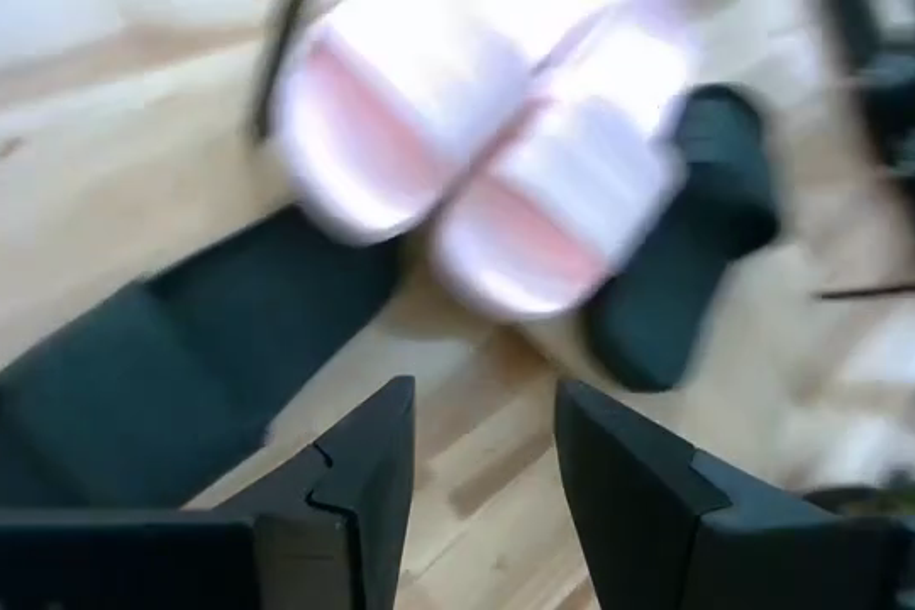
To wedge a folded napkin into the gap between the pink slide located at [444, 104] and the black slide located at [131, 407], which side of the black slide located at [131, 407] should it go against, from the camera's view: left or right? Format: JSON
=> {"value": "right"}
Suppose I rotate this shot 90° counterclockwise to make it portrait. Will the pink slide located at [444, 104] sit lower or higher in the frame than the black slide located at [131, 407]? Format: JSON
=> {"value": "higher"}
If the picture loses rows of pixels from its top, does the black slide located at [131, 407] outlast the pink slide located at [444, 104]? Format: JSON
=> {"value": "yes"}
